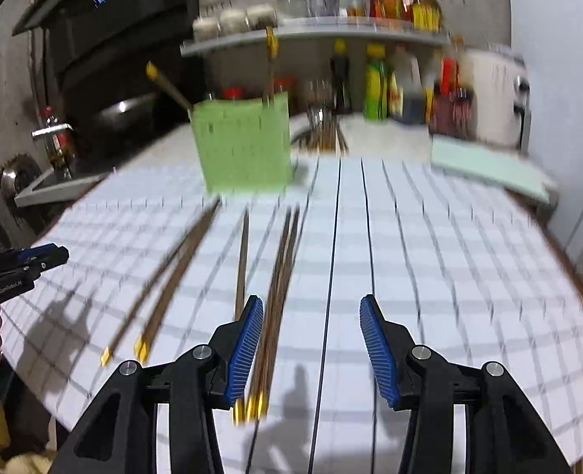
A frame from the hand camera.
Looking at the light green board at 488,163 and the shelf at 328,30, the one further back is the shelf.
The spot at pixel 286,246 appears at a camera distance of 0.282 meters.
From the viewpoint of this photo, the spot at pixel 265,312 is 0.216 meters away.
